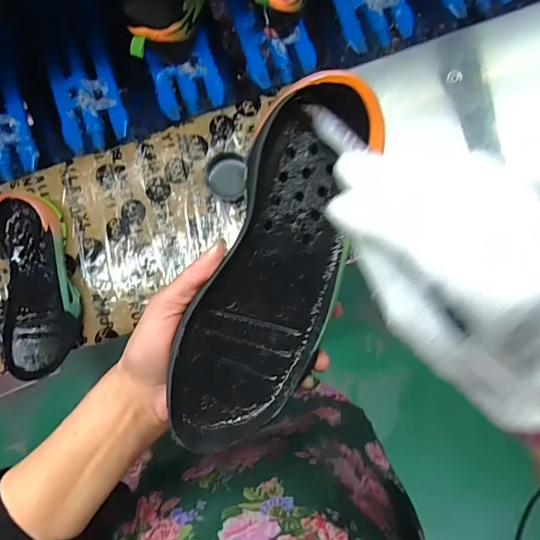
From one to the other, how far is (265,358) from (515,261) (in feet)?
0.549

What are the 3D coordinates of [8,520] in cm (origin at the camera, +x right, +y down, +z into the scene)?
(-16.4, 15.7, 26.8)

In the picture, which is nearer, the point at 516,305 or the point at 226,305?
the point at 516,305

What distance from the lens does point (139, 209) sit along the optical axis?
57.0cm

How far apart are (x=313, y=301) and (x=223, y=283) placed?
2.41 inches

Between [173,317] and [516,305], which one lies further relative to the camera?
[173,317]

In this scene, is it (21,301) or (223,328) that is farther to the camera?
(21,301)

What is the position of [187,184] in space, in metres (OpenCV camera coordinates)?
(-0.109, -0.112, 0.566)

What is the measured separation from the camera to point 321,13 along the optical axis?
2.495 ft

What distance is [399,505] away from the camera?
1.417 ft

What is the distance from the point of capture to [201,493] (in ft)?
1.167

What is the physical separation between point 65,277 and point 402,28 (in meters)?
0.565

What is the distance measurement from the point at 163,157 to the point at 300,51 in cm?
24.4

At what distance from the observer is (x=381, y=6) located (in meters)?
0.586

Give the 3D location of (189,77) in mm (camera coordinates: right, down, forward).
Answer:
(-113, -269, 601)

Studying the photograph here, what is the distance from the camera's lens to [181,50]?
60.8cm

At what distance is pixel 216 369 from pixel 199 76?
47.1cm

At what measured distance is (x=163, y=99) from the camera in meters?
0.609

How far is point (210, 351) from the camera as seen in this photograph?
0.921ft

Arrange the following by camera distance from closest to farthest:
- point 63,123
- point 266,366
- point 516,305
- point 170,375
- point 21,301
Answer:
point 516,305 < point 170,375 < point 266,366 < point 21,301 < point 63,123

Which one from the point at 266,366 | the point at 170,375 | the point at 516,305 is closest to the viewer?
the point at 516,305

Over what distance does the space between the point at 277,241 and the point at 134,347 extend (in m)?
0.116

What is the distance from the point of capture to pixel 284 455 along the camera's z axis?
400 millimetres
